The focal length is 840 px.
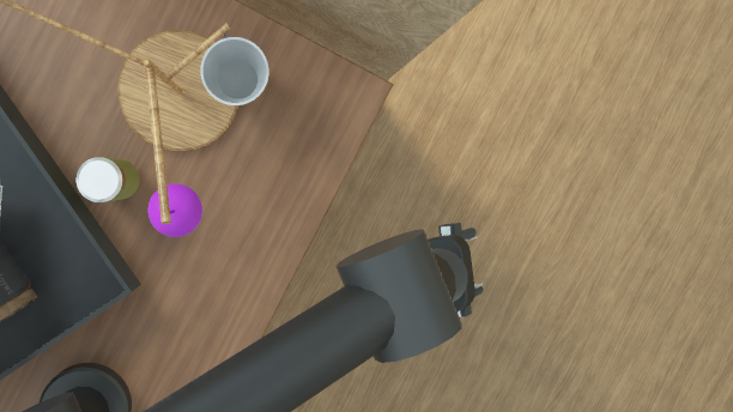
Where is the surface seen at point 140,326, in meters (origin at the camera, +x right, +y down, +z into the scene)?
(-0.302, 0.161, 1.115)

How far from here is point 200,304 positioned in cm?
112.2

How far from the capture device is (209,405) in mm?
661

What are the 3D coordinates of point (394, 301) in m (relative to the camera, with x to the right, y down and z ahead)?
(0.024, 0.083, 0.733)

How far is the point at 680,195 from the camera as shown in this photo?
183.2 cm

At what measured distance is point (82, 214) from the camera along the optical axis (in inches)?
41.34

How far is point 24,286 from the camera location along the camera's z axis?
1039mm

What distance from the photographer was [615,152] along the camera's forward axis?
1813 mm

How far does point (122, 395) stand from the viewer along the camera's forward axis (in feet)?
3.551

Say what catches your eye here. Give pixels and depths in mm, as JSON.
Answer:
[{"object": "cup", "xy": [234, 71], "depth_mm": 1085}, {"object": "can", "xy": [107, 180], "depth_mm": 973}, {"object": "ball", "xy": [182, 213], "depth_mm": 864}]

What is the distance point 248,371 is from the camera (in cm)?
68.1
